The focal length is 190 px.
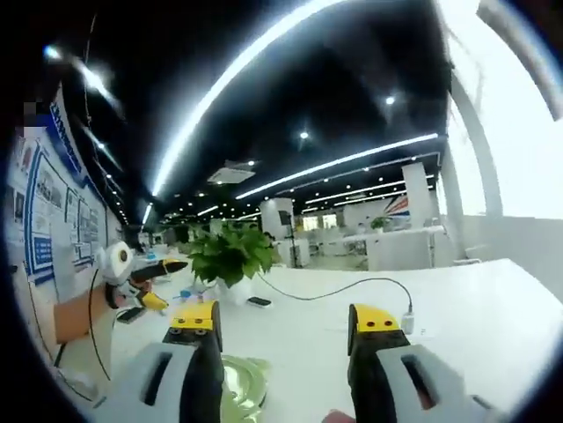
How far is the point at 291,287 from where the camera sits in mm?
896

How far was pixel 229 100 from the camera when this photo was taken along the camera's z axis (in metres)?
2.21

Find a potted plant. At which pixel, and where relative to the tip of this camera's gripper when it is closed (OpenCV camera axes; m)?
[227, 256], offset (-0.246, 0.083, 0.503)

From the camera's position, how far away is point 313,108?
2593 mm

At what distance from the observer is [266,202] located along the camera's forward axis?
596.6 cm

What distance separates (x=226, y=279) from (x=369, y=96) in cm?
300.9

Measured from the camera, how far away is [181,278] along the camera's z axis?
1.18 metres

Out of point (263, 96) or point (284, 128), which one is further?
point (284, 128)

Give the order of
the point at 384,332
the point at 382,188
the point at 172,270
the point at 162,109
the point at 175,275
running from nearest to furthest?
the point at 384,332 < the point at 172,270 < the point at 175,275 < the point at 162,109 < the point at 382,188

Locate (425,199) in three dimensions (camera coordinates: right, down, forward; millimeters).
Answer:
(3691, -497, 4243)

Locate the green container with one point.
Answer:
(239, 384)

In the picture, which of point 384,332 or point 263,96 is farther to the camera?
point 263,96

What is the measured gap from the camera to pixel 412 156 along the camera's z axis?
165.48 inches

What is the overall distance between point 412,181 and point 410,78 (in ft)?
11.30

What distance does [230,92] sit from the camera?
205.8cm

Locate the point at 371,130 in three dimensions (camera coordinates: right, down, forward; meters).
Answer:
(1.548, -1.701, 3.157)

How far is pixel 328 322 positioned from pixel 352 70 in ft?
8.76

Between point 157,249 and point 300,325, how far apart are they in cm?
424.3

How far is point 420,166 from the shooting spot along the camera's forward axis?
4.39m
